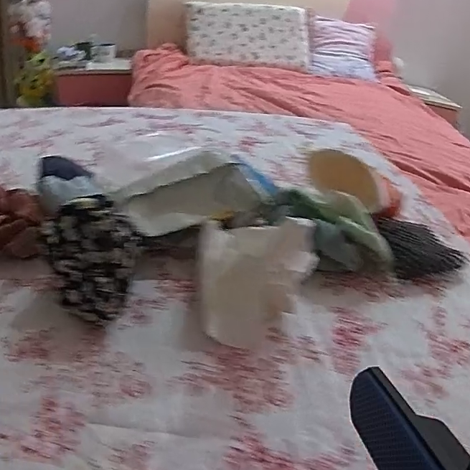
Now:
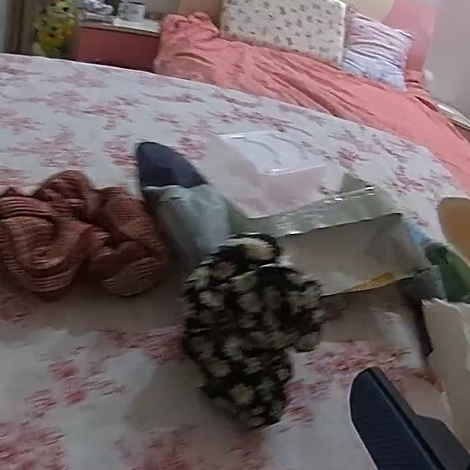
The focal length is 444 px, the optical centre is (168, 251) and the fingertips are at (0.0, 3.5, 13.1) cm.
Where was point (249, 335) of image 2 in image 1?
[74, 257]
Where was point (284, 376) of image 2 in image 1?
[103, 282]
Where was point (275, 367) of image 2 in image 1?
[94, 275]
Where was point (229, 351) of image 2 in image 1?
[60, 268]
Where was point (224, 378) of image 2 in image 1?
[63, 288]
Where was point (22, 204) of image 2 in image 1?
out of view
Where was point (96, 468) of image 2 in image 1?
out of view
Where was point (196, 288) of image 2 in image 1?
[45, 235]
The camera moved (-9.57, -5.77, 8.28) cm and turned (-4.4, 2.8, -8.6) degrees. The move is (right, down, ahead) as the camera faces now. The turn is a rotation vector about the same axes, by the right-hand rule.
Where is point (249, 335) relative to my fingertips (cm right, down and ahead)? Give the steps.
In image 1: (74, 257)
Lens distortion: small
Without the rotation = (74, 257) rotated by (4.4, -2.8, 8.6) degrees = (54, 207)
Disparity in x = 54 - 249 = -195 px
Pixels from centre = 54 - 168 = -114 px
Depth = (focal length * move right - pixels from centre * move ahead) / disparity = (444 * (-9.57) - (-114) * 8.28) / (-195) = (-4249.08 - (-943.92)) / (-195) = -3305.16 / (-195) = 16.9 cm
Right of the camera = (x - centre x) * depth / focal length = (249 - 168) * 16.9 / 444 = 3.1 cm
Down from the camera = (y - centre y) * depth / focal length = (335 - 251) * 16.9 / 444 = 3.2 cm
Offset = (right, down, depth) - fingertips = (3.1, 3.2, 16.9) - (0.0, 3.5, 13.1) = (3.1, -0.3, 3.8) cm
Between the fingers? no
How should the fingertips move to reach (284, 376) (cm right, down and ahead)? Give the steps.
In image 1: (103, 282)
Lens distortion: small
Without the rotation = (103, 282) rotated by (4.4, -2.8, 8.6) degrees = (79, 236)
Disparity in x = 79 - 284 = -205 px
Pixels from centre = 79 - 168 = -89 px
Depth = (focal length * move right - pixels from centre * move ahead) / disparity = (444 * (-9.57) - (-89) * 8.28) / (-205) = (-4249.08 - (-736.92)) / (-205) = -3512.16 / (-205) = 17.1 cm
Right of the camera ~ 4.7 cm
Down from the camera ~ 5.1 cm
Offset = (right, down, depth) - fingertips = (4.7, 5.1, 17.1) - (0.0, 3.5, 13.1) = (4.7, 1.6, 4.0) cm
Between the fingers? no
